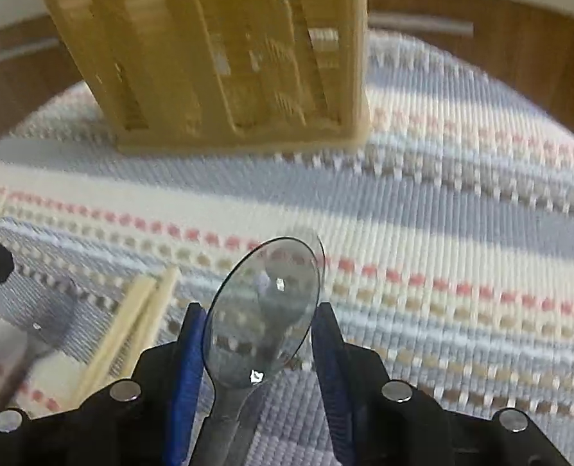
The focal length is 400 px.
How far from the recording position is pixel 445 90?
0.907ft

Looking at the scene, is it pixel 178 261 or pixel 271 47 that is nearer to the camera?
pixel 271 47

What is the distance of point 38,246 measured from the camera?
0.238 m

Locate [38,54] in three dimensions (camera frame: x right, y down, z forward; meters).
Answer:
(-0.326, -0.237, 0.409)

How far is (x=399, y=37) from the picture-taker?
321mm

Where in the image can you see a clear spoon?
(264, 309)

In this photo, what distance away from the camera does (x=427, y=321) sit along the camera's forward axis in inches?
7.28

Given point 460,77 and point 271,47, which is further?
point 460,77

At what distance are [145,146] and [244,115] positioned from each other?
0.274 feet

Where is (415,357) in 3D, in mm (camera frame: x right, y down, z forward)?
(62, 59, 176)

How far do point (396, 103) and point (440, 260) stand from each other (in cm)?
13.1

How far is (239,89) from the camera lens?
0.216 m

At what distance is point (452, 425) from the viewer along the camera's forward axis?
0.070 m

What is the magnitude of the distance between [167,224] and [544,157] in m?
0.259

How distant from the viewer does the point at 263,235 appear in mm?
223

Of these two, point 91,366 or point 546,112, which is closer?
point 91,366

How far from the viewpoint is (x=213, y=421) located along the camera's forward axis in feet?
0.552

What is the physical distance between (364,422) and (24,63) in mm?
583
